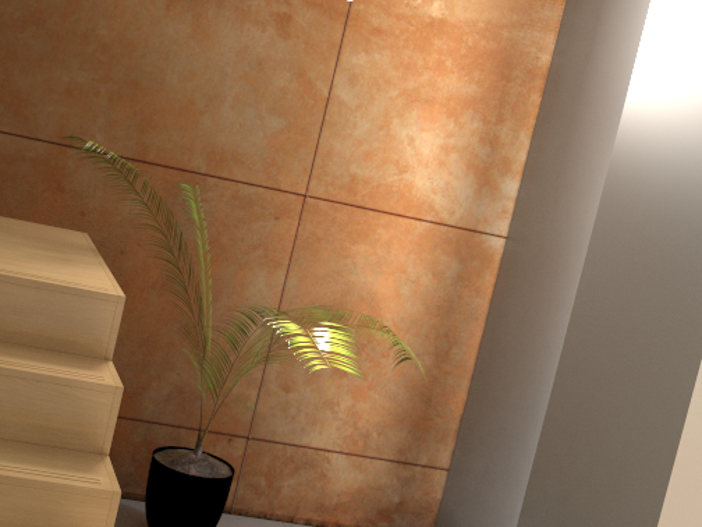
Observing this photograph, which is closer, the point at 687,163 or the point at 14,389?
the point at 14,389

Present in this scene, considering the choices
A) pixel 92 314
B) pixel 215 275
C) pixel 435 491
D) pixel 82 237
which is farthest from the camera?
pixel 435 491

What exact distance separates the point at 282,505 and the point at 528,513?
106cm

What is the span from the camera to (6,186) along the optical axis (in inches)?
163

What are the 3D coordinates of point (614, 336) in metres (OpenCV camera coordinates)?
(0.77, 0.21, 3.78)

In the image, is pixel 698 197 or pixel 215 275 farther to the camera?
pixel 215 275

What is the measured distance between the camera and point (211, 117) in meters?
4.31

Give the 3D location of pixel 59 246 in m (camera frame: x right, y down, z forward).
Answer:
(-0.92, -0.05, 3.85)

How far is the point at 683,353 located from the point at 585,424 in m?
0.43

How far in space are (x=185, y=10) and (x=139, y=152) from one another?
520mm

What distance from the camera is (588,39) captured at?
4.42m

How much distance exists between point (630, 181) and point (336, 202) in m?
1.13

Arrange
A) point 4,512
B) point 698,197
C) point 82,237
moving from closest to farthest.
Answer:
point 4,512 → point 698,197 → point 82,237

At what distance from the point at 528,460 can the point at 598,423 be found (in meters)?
0.57

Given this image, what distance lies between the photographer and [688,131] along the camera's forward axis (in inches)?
143

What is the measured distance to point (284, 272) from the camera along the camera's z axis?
14.8 feet

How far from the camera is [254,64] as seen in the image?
432 cm

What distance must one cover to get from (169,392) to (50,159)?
0.95 meters

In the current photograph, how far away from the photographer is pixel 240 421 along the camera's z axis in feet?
15.0

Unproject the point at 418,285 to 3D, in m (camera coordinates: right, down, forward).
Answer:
(0.25, 0.08, 4.67)

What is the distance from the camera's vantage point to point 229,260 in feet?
14.5

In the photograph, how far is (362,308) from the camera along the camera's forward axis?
4.62 m

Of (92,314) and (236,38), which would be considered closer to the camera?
(92,314)
